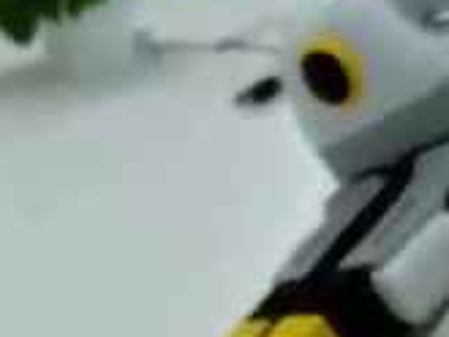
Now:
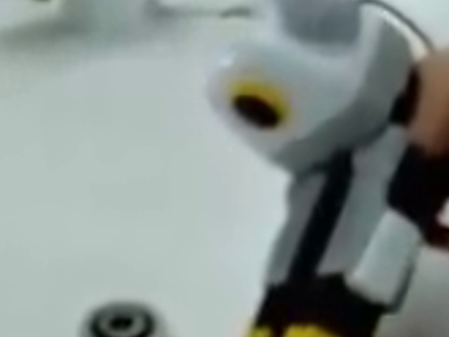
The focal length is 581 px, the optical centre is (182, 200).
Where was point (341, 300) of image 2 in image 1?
moved
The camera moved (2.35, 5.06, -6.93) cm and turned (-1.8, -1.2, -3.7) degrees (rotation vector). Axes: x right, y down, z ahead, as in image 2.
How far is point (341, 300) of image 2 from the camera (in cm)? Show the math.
Match in image 1: it moved, so can't triangulate
Depth by eye ≈ 20.5 cm
